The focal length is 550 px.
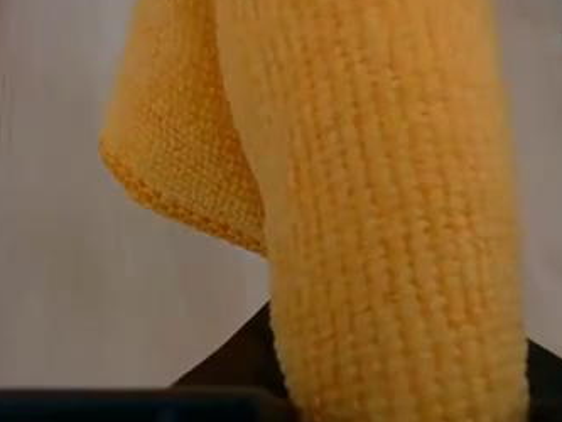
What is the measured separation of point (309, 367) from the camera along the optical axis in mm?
63

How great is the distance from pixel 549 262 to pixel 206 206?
209 millimetres

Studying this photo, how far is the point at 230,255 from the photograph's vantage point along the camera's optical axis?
8.01 inches

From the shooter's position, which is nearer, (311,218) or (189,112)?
(311,218)

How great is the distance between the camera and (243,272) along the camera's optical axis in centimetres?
20.3

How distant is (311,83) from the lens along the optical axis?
6.1 centimetres

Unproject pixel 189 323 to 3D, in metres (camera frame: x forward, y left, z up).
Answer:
(0.190, 0.031, -0.038)

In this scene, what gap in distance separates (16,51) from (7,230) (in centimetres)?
7.1

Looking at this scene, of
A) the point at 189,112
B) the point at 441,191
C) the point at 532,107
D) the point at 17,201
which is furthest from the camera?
the point at 532,107

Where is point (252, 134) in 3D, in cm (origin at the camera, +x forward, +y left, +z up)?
(6.9, 0.4, 1.0)

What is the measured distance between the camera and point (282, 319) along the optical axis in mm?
65

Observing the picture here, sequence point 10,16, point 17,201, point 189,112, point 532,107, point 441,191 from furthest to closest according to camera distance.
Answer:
point 532,107
point 10,16
point 17,201
point 189,112
point 441,191

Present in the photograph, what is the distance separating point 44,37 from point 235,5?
0.173 m

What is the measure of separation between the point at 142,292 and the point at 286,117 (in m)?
0.140

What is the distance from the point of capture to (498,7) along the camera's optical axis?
0.305 meters

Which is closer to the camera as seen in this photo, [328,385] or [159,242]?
[328,385]

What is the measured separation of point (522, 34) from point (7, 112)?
26.6 centimetres

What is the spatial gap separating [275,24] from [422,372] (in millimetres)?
42

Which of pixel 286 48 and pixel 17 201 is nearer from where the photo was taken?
pixel 286 48

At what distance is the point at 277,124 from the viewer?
0.211 ft

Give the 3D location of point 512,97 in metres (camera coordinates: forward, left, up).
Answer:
(0.281, -0.123, 0.061)

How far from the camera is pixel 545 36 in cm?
30.8

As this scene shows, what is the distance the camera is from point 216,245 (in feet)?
0.667
